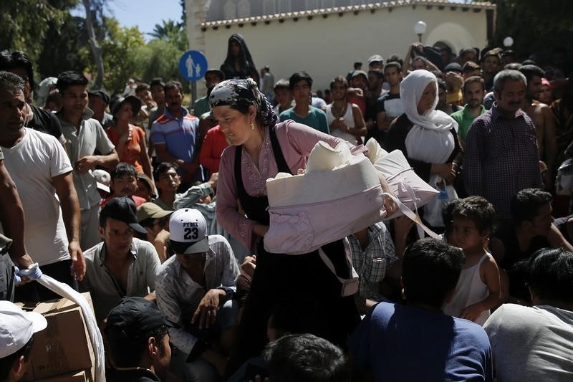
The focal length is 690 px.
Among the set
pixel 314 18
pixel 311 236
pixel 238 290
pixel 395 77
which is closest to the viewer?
pixel 311 236

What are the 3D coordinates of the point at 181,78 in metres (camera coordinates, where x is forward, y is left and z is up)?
(44.78, 6.84, 7.33)

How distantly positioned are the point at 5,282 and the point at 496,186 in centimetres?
373

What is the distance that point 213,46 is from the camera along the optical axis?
80.3ft

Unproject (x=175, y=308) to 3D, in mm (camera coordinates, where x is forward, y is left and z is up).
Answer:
(4332, 698, -740)

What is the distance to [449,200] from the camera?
17.2ft

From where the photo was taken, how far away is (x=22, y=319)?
2.71 metres

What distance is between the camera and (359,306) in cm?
413

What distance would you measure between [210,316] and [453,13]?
22603mm

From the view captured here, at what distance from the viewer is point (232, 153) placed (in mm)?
3580

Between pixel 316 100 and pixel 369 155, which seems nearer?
pixel 369 155

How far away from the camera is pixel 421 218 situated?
5277 millimetres

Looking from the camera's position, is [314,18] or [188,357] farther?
[314,18]

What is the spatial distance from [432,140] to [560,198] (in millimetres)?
1675

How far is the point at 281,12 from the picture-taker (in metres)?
26.8

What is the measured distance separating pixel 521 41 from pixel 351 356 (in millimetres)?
21430

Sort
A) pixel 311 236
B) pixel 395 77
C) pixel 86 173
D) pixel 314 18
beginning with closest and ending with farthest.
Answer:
pixel 311 236
pixel 86 173
pixel 395 77
pixel 314 18

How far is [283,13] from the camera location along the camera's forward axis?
25000 mm

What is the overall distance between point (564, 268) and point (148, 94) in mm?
10201

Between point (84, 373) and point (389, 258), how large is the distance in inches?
92.0

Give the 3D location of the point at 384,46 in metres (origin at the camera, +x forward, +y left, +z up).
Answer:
(23.58, -3.35, 4.94)

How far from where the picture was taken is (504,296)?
4.39 metres

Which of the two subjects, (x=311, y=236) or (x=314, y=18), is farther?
(x=314, y=18)
